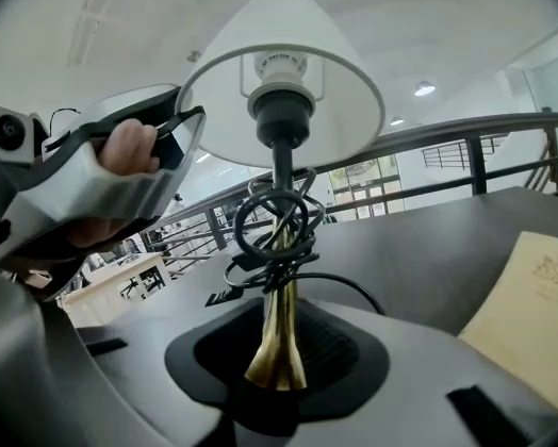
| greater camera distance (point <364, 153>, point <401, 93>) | point <401, 93> |
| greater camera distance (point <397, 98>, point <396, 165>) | point <396, 165> |
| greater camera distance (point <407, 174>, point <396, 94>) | point <407, 174> |
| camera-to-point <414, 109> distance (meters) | 3.45 |
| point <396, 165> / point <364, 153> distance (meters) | 6.69 |
